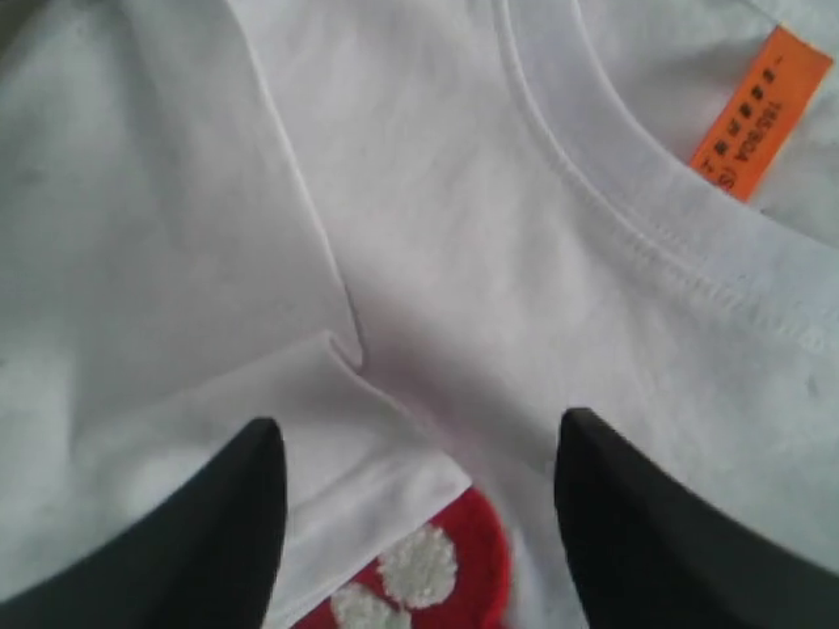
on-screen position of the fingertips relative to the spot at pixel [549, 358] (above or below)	below
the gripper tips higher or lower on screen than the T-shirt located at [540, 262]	lower
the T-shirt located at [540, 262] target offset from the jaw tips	1.1 inches right, 1.1 inches up and 1.6 inches forward
